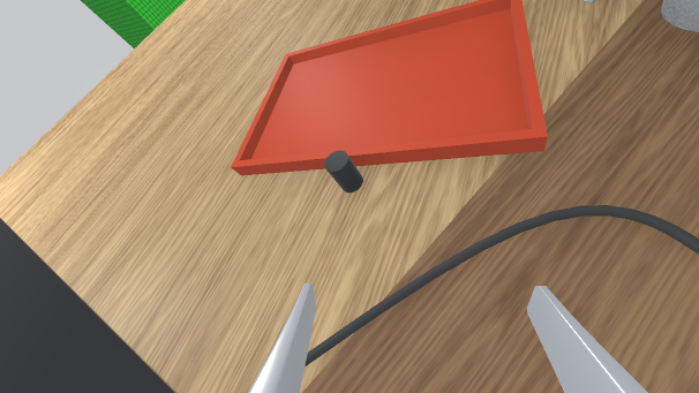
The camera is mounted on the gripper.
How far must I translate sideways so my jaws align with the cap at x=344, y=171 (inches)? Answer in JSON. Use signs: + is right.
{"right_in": -1.6}
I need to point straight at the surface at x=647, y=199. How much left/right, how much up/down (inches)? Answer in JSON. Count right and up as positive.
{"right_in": 4.7, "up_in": 0.9}
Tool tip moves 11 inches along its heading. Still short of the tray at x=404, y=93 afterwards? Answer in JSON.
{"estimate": false}
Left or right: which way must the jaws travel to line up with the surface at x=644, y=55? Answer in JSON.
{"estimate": "right"}
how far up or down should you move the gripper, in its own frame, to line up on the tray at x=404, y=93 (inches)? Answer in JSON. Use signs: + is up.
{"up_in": 2.1}
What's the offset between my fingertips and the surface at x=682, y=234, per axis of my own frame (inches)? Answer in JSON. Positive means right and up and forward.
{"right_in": 4.7, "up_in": 0.7, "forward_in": 0.9}
